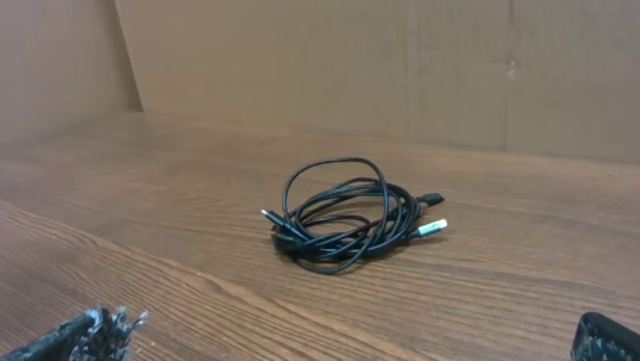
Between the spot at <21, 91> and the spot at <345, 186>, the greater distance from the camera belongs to the spot at <21, 91>.
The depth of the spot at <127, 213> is 60.6cm.
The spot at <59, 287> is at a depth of 47.5cm.
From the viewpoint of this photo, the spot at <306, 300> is 40.0cm away.
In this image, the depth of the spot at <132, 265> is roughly 49.2cm.
